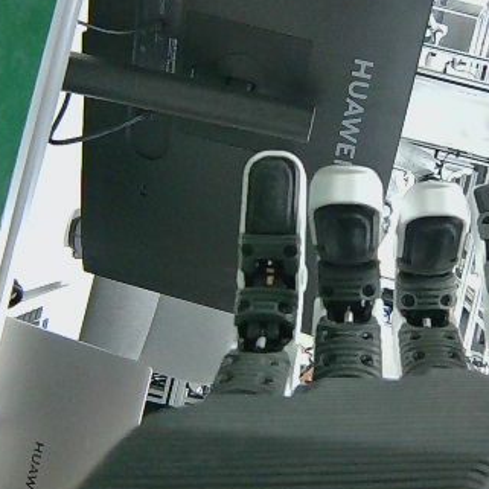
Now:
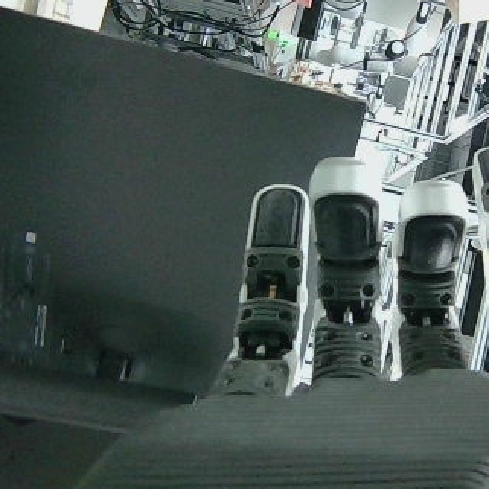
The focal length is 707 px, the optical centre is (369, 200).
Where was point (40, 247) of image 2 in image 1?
out of view
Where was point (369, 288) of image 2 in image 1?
moved
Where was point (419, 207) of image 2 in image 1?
moved
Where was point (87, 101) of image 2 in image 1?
out of view
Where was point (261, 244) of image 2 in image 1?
moved
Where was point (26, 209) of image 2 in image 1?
out of view
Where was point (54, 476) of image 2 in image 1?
[181, 212]
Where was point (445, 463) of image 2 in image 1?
on the gripper
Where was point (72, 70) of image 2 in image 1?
out of view
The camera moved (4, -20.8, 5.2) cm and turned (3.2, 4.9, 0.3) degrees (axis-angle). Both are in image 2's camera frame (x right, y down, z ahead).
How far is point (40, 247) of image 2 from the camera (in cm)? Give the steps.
Match in image 1: out of view, so can't triangulate
Depth by eye ~ 59.1 cm
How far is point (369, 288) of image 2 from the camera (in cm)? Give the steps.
Match in image 1: it moved, so can't triangulate
Depth by eye ~ 20.0 cm
